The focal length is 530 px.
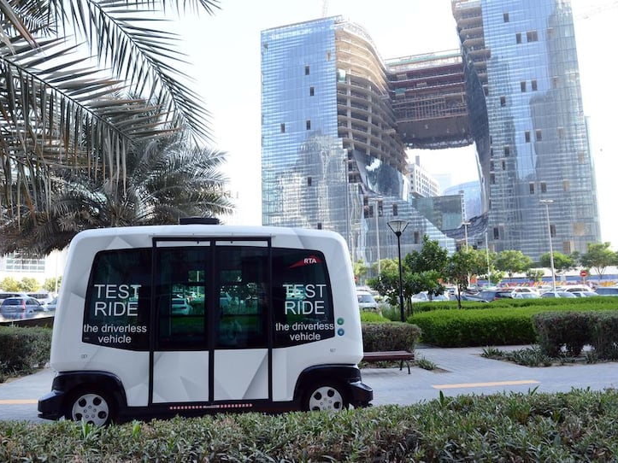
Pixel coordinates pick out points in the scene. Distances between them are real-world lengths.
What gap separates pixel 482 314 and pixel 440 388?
670 cm

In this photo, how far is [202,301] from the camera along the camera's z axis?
6027 millimetres

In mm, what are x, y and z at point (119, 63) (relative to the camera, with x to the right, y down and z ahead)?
(-1731, -1531, 4769)

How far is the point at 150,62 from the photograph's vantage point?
492 centimetres

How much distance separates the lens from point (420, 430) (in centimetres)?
323

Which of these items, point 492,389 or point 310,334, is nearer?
point 310,334

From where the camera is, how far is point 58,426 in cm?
333

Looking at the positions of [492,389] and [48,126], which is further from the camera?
[492,389]

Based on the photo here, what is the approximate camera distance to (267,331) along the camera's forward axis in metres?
6.10

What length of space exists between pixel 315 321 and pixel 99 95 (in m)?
3.46

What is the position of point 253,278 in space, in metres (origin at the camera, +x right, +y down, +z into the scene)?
(-0.65, 0.55, 6.19)

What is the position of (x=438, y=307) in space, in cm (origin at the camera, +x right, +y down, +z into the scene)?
(580, 340, 2386)

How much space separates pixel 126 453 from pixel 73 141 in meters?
2.57

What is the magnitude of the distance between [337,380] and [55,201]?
11627 millimetres

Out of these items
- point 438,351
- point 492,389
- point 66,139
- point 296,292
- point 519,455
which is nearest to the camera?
point 519,455

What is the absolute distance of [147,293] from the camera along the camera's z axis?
236 inches

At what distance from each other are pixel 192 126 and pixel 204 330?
7.52ft

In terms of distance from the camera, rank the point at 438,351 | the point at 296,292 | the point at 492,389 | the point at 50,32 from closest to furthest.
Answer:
the point at 50,32
the point at 296,292
the point at 492,389
the point at 438,351

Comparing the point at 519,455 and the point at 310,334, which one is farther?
the point at 310,334

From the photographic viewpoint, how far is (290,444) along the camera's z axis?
9.96 feet

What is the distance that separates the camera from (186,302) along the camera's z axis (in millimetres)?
6015

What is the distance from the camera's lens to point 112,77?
4.48m

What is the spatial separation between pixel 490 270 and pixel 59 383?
63889 mm
